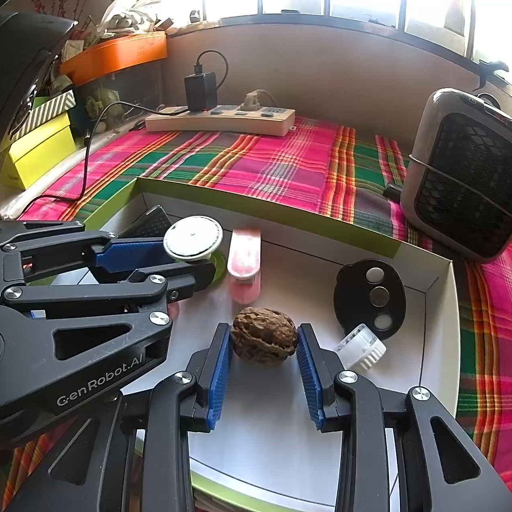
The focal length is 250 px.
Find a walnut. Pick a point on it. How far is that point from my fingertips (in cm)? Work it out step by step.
Where the fingertips would meet: pixel (263, 336), depth ≈ 12.9 cm
Walnut: pixel (262, 333), depth ≈ 10.5 cm
Ahead = object depth - fingertip depth = 10.5 - 12.9 = -2.4 cm
Right of the fingertips ≈ -0.1 cm
Down from the fingertips ≈ -0.8 cm
Total distance = √(ahead² + right² + down²) = √((-2.4)² + (-0.1)² + (-0.8)²) = 2.5 cm
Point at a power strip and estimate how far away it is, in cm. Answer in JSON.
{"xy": [269, 120], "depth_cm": 29.7}
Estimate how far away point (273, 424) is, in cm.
10.1
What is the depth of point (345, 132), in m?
0.344
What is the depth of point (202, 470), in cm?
8.3
